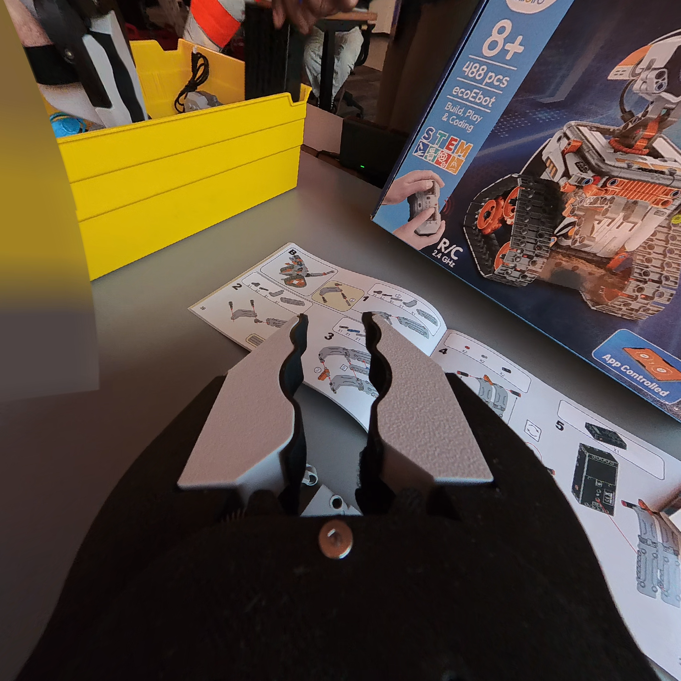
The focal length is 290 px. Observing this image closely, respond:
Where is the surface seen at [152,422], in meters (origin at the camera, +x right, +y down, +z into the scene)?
(-0.117, 0.051, 0.177)

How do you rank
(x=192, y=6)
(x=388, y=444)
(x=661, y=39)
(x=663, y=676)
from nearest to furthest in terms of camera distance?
(x=388, y=444), (x=663, y=676), (x=661, y=39), (x=192, y=6)

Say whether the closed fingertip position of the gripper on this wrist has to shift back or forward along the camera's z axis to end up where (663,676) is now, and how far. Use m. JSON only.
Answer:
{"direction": "back", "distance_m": 0.019}

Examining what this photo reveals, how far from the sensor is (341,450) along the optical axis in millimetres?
179

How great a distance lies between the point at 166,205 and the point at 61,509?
22.7cm

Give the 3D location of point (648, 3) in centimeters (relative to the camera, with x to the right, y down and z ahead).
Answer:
(18.4, -20.1, 17.0)

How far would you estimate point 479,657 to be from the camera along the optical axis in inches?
1.51

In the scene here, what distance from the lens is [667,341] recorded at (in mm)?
185

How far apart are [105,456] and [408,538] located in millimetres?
187

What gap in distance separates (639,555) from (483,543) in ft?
0.668

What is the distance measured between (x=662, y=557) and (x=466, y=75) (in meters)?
0.352

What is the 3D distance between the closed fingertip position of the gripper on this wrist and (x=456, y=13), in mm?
464

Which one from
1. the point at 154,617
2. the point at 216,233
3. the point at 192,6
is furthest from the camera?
the point at 192,6

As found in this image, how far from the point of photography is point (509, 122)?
0.710ft

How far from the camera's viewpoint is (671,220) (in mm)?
176

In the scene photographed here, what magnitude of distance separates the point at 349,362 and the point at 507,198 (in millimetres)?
180

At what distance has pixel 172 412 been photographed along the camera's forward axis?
0.182m

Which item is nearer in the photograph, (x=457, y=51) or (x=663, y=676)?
(x=663, y=676)

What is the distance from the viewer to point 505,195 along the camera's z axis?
8.82 inches

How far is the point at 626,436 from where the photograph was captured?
0.678 feet

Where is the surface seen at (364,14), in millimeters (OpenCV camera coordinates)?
(146, -2021, 1772)

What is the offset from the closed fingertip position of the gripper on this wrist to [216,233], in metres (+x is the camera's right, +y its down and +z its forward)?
(-0.127, -0.097, 0.143)

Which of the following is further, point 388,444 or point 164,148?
point 164,148

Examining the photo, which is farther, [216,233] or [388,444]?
[216,233]

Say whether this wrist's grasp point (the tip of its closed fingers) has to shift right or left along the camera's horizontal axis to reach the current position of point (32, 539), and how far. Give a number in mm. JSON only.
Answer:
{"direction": "left", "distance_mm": 147}

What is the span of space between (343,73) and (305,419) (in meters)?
2.768

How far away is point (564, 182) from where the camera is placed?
0.667ft
